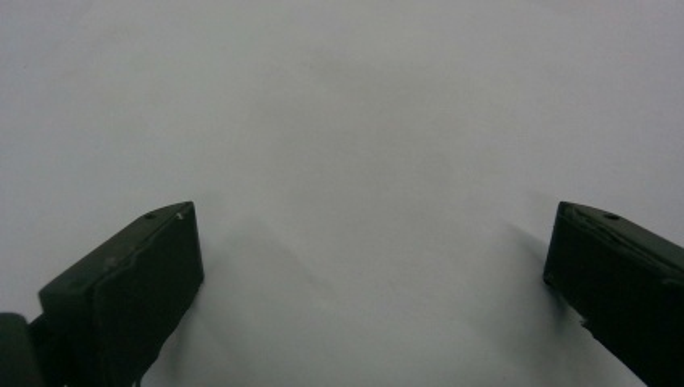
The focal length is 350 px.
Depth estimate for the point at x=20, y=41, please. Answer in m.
The camera is separated from the point at x=20, y=41 by 0.137 meters.
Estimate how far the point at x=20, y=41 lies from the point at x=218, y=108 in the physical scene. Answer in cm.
The real-world distance between the point at x=218, y=108 and the point at x=20, y=41 is approximately 9.0 centimeters.
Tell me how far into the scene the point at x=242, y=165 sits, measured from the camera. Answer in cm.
The depth of the point at x=242, y=165 is 11.2 centimeters.
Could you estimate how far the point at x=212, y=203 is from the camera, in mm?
In this image, the depth of the point at x=212, y=203 is roughly 106 millimeters.
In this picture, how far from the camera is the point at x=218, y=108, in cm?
From the viewpoint of this photo, the point at x=218, y=108 is 12.1 centimeters away.
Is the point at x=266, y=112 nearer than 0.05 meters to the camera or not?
no
